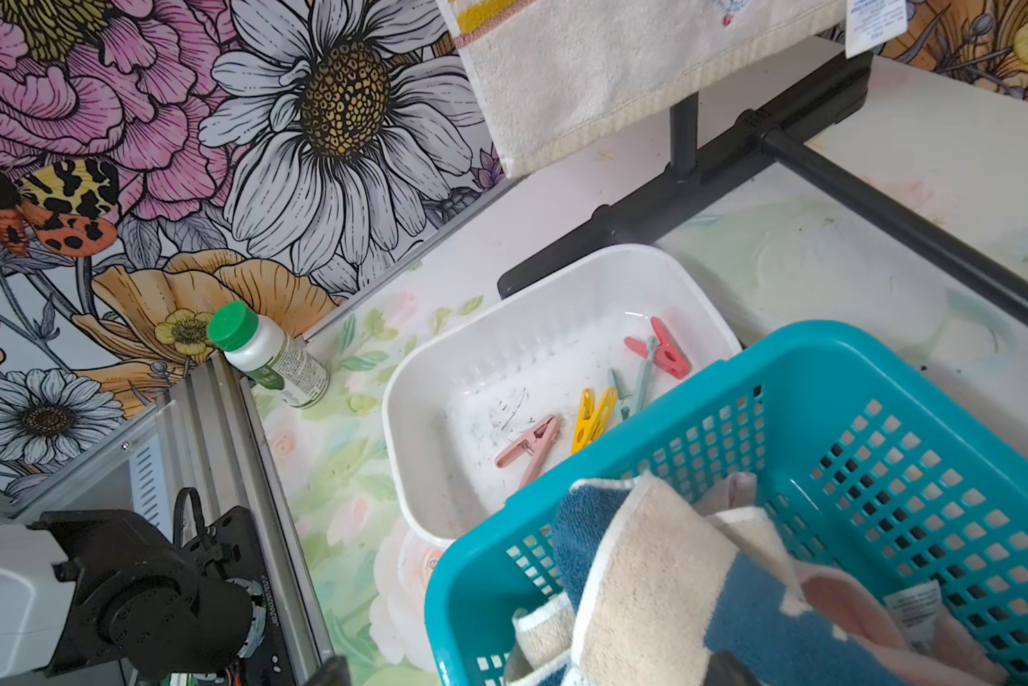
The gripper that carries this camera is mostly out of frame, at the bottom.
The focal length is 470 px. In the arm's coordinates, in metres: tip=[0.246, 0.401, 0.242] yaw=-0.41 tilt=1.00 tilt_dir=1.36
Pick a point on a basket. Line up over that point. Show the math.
Basket: pixel (901, 496)
Spot straight below the gripper: (612, 681)
Offset right in the picture ~ 0.147 m
Offset up in the picture ~ 0.079 m
Picture right, in the arm's axes = (cos(yaw), sin(yaw)) = (cos(-0.41), sin(-0.41)) = (0.917, -0.399)
Picture up, in the arm's axes = (-sin(yaw), cos(yaw)) = (0.399, 0.917)
Move = offset right * picture right + offset up * picture up = 0.147 * (0.917, -0.399) + 0.079 * (0.399, 0.917) = (0.166, 0.014) m
Goal = tip + move = (0.246, 0.401) + (0.166, 0.014) = (0.412, 0.415) m
Length of the move = sqrt(0.166**2 + 0.014**2) = 0.167 m
Lined up already (within 0.02 m)? 0.167 >= 0.02, so no
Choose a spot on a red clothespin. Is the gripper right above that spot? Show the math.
Red clothespin: pixel (670, 357)
Spot straight below the gripper: (612, 681)
Offset right in the picture ~ 0.048 m
Offset up in the picture ~ 0.210 m
Picture right, in the arm's axes = (cos(yaw), sin(yaw)) = (cos(-0.41), sin(-0.41)) = (0.917, -0.399)
Picture up, in the arm's axes = (-sin(yaw), cos(yaw)) = (0.399, 0.917)
Move = offset right * picture right + offset up * picture up = 0.048 * (0.917, -0.399) + 0.210 * (0.399, 0.917) = (0.128, 0.173) m
Goal = tip + move = (0.246, 0.401) + (0.128, 0.173) = (0.374, 0.574) m
Length of the move = sqrt(0.128**2 + 0.173**2) = 0.215 m
Lined up (within 0.02 m)? 0.215 >= 0.02, so no
